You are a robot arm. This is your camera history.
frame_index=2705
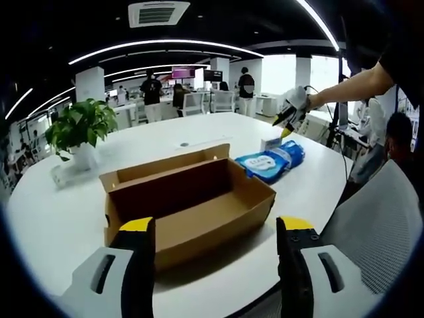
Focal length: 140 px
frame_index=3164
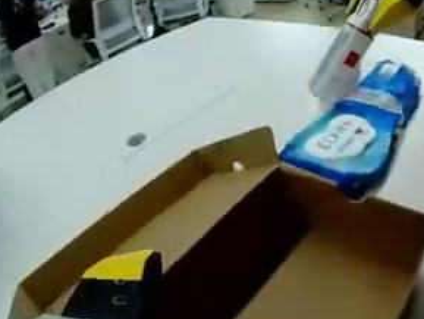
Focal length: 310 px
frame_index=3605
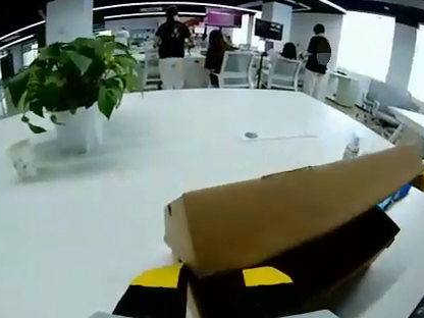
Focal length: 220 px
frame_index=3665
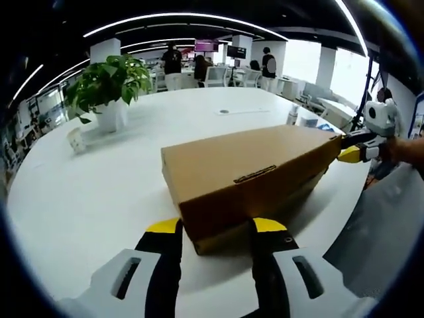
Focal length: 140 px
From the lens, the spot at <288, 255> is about 0.05 meters away.
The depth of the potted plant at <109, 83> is 0.30 meters.
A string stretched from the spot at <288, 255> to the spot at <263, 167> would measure 0.07 meters.
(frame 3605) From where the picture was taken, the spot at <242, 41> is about 5.49 meters away.
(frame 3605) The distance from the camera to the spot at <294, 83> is 3.24 meters.
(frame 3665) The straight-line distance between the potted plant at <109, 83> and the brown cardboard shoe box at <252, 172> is 0.48 meters.
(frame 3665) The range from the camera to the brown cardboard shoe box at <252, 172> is 0.10 meters.
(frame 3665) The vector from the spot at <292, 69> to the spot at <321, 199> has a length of 5.96 meters.
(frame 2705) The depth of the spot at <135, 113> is 2.69 meters.
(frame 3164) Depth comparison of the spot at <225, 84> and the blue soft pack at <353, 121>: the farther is the spot at <225, 84>.
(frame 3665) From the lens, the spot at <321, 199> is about 0.25 meters away.
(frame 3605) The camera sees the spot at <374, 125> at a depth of 3.18 meters.
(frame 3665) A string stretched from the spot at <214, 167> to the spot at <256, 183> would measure 0.04 meters.
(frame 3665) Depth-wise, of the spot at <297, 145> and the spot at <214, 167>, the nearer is the spot at <214, 167>.
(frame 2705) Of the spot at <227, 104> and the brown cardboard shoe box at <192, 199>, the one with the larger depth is the spot at <227, 104>.
